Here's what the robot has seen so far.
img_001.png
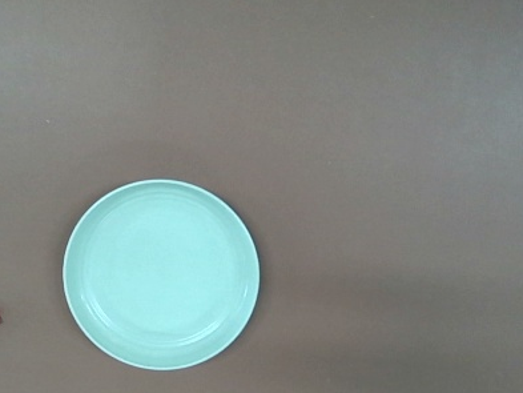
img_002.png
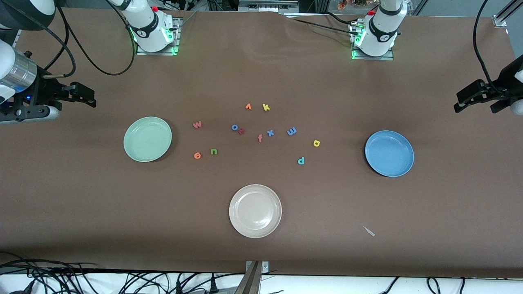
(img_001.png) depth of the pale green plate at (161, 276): 21.3 inches
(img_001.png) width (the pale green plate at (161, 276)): 7.9 inches
